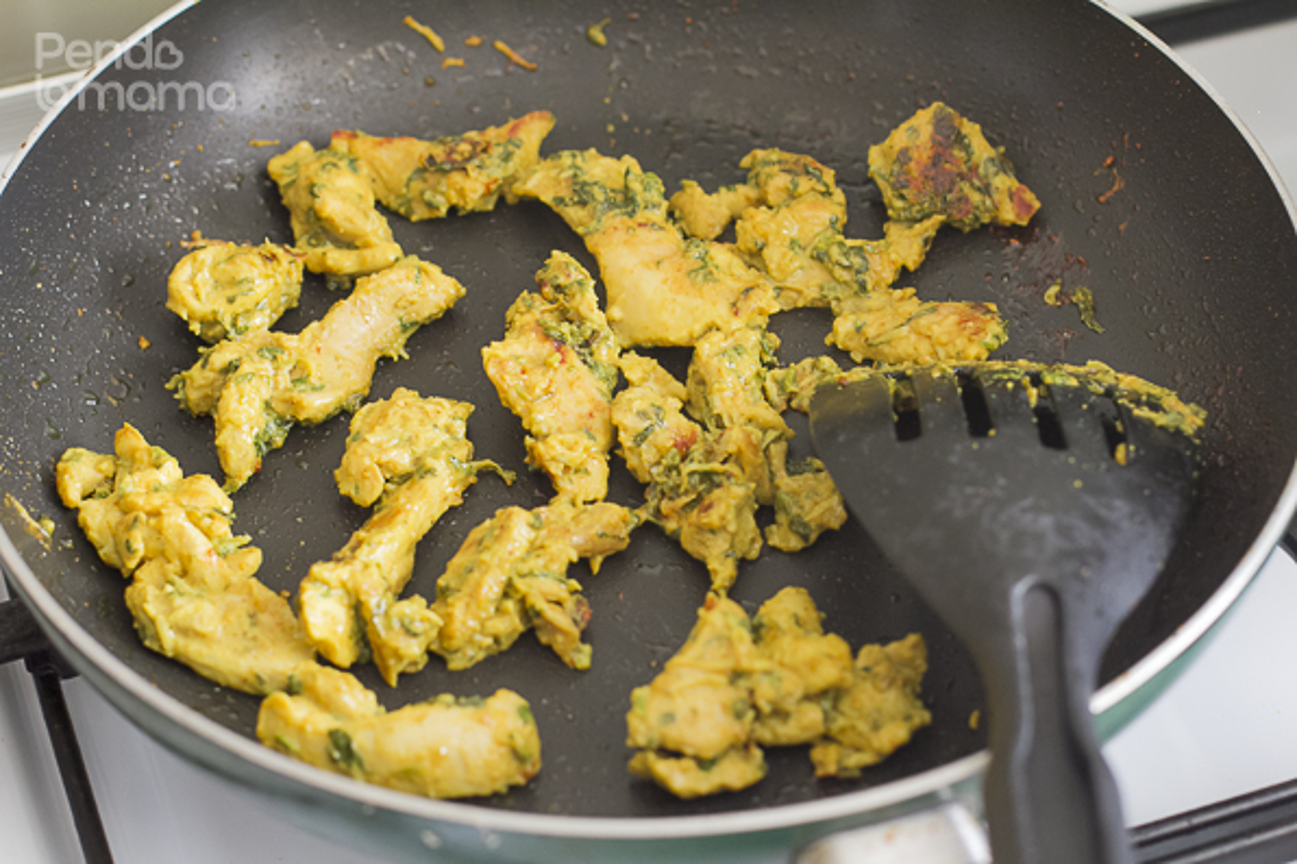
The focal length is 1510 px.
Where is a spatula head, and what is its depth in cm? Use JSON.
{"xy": [1010, 482], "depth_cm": 30.5}
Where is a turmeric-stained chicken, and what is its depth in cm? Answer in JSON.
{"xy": [771, 699], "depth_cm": 31.1}
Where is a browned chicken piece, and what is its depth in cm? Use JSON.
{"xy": [310, 364], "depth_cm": 37.8}
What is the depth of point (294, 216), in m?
0.412
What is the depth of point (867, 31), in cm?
43.8
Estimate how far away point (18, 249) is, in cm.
37.2
